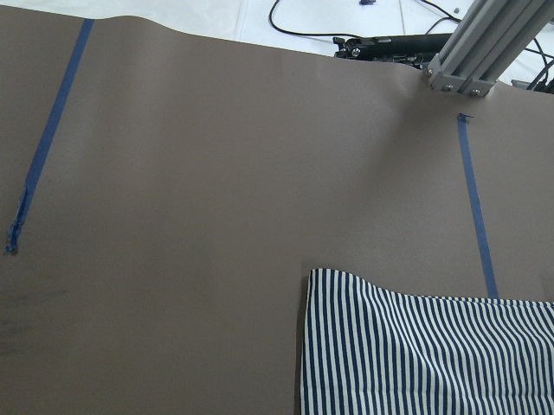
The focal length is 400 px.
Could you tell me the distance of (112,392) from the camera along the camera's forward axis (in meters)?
0.274

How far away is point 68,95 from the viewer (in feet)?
1.214

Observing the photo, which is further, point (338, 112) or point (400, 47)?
point (400, 47)

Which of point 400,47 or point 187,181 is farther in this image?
point 400,47

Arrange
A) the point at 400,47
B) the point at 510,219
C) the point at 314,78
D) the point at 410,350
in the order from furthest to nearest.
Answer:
the point at 400,47 > the point at 314,78 > the point at 510,219 > the point at 410,350

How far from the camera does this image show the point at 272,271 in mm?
329

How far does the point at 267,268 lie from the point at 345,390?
0.355 feet

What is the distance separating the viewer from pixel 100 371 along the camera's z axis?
278mm

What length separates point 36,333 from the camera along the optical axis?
0.282 metres

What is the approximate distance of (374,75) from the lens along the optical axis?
1.454 feet

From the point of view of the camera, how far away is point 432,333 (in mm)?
327

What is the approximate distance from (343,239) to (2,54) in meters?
0.363

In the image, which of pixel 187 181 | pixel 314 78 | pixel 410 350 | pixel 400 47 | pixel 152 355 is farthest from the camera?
pixel 400 47

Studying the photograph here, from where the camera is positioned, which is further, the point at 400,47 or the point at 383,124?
the point at 400,47

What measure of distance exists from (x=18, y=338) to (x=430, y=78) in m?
0.453

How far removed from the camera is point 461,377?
1.019 feet

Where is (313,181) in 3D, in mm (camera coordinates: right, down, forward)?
(34, -26, 372)

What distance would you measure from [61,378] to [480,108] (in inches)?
18.53

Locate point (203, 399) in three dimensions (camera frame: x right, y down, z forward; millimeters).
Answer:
(-51, 132, 281)

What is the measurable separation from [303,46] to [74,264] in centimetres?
45.3

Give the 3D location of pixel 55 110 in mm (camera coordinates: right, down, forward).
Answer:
(-199, -90, 361)

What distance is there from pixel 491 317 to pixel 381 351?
4.32 inches

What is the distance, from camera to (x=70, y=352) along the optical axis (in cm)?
28.0
